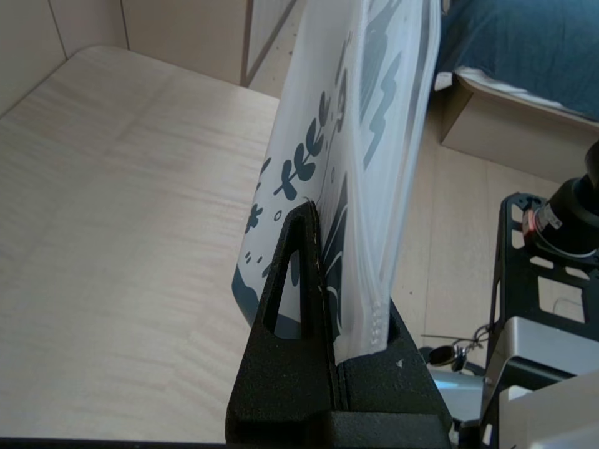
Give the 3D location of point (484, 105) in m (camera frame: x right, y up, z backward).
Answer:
(0.629, 0.403, -1.421)

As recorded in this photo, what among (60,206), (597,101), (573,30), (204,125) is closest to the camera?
(60,206)

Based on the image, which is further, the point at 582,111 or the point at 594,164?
the point at 582,111

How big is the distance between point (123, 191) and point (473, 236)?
4.450ft

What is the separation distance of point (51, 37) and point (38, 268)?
23.7 centimetres

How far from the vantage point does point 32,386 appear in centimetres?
23.3

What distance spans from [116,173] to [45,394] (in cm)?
17.7

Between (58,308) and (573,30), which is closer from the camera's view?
(58,308)

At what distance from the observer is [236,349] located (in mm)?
270

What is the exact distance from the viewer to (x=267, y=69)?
174.4 cm

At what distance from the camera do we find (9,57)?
33.9cm

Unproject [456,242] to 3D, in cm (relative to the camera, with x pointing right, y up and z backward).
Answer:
(53.5, -6.5, -141.5)

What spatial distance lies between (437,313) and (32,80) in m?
1.169

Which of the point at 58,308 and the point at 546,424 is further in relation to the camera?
the point at 546,424

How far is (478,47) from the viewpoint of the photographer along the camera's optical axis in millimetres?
1183

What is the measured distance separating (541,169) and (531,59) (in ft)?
1.919

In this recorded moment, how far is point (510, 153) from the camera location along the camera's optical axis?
159.1 cm

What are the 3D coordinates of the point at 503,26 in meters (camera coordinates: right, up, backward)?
(0.545, 0.530, -1.121)

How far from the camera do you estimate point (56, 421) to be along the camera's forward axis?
0.736ft

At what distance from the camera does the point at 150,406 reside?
23.9 centimetres

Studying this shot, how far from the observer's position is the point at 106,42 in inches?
17.26

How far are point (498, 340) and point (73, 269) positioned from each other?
45.8 cm

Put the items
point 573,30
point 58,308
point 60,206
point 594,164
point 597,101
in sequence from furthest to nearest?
point 597,101 > point 573,30 > point 594,164 > point 60,206 > point 58,308
